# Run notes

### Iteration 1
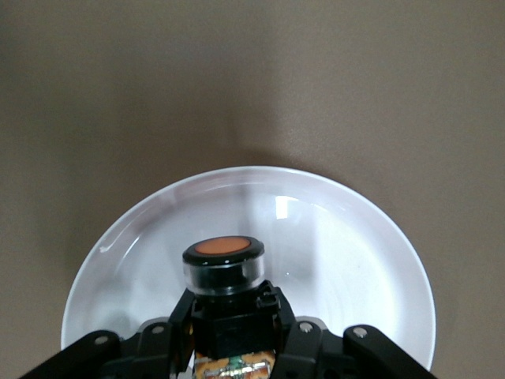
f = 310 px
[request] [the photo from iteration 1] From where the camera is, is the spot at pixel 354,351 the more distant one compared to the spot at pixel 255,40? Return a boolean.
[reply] false
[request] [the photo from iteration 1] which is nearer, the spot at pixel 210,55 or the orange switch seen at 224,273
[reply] the orange switch seen at 224,273

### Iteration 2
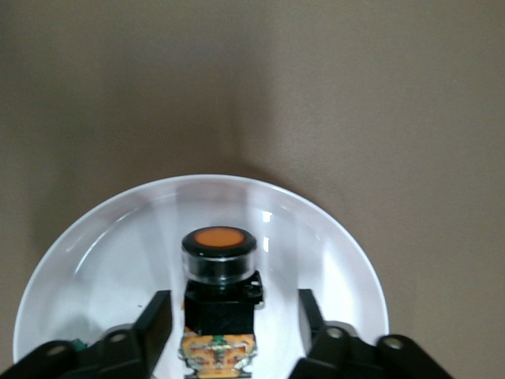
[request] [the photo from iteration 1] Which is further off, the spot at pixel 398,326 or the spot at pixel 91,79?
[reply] the spot at pixel 398,326
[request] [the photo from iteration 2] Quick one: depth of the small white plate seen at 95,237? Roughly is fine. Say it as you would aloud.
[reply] fifteen centimetres

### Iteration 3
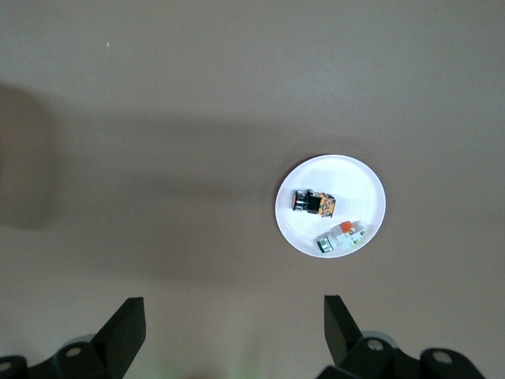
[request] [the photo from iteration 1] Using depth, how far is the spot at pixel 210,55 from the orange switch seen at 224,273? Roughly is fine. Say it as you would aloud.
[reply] ten centimetres
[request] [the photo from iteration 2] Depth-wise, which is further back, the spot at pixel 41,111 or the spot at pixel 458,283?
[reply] the spot at pixel 458,283
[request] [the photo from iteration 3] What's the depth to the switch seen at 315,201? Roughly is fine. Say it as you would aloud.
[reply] fifty centimetres
